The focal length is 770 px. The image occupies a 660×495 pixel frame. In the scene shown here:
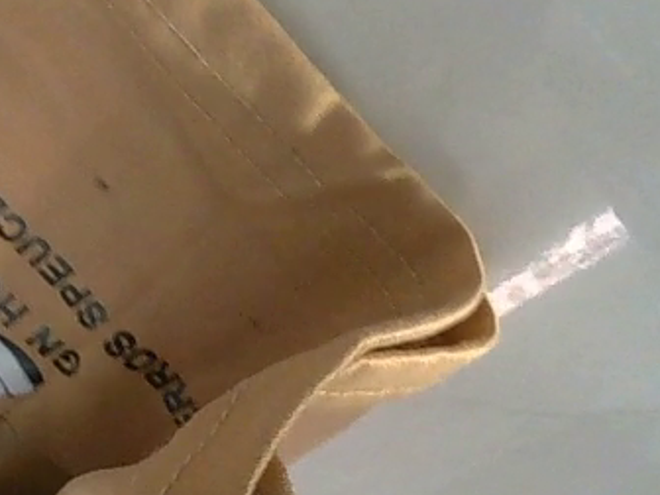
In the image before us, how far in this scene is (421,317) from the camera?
0.144 meters

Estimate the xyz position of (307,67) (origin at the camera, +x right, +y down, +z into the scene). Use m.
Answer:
(-0.004, -0.029, 0.131)

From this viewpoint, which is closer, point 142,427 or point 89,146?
point 89,146

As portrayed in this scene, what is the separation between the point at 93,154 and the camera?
0.142 metres

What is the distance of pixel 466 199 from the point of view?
14.2 centimetres

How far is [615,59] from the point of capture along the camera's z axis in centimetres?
12.9

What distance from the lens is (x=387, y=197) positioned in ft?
0.462

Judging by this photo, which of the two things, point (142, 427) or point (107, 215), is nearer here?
point (107, 215)

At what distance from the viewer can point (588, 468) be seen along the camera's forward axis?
0.556 feet

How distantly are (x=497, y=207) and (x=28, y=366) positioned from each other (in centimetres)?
10.6

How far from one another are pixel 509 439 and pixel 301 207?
2.72 inches

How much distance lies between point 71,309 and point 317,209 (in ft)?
0.189

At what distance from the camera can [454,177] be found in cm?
14.0

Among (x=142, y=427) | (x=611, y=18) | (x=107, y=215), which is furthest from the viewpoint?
(x=142, y=427)

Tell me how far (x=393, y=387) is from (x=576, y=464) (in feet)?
0.151

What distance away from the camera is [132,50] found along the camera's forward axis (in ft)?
0.434

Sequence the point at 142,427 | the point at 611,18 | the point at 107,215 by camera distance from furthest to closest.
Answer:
the point at 142,427 → the point at 107,215 → the point at 611,18

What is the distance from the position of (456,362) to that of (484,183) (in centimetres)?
3.4

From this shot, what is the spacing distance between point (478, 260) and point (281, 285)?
0.037 meters

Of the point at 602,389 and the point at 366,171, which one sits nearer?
the point at 366,171

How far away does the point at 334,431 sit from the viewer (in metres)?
0.169

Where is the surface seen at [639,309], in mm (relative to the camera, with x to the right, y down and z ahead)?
(56, 12, 150)

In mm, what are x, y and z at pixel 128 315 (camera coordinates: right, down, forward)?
(-42, 14, 158)
